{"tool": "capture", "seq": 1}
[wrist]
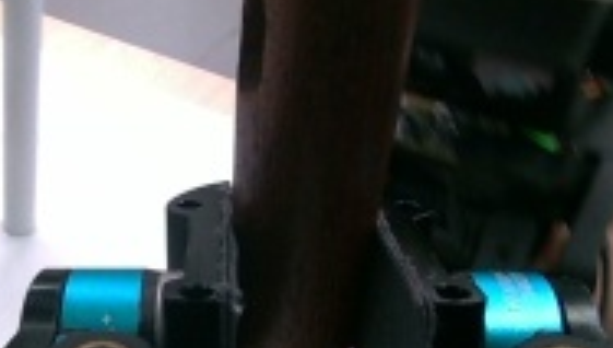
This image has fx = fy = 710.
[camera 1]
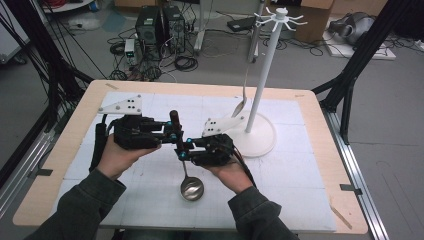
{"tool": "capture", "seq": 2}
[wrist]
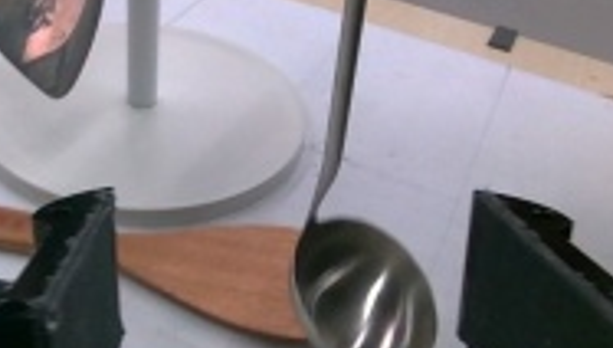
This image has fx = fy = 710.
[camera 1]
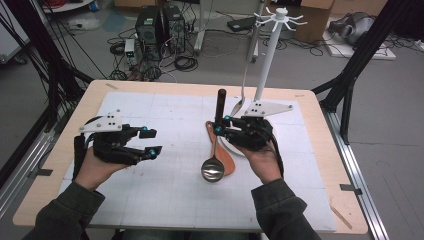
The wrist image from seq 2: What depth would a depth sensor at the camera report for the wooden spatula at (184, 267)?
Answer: 34.4cm.
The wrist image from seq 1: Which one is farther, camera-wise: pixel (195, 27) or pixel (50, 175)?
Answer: Pixel (195, 27).
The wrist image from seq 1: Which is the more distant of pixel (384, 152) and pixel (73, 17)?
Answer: Pixel (73, 17).
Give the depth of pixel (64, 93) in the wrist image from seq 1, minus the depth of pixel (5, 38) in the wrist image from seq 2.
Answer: 22.3cm.
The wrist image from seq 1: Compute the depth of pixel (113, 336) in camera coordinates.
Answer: 7.0cm.
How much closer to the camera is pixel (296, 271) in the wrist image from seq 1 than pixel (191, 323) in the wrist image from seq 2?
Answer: 24.0cm.
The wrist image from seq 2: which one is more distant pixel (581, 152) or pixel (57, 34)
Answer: Pixel (581, 152).
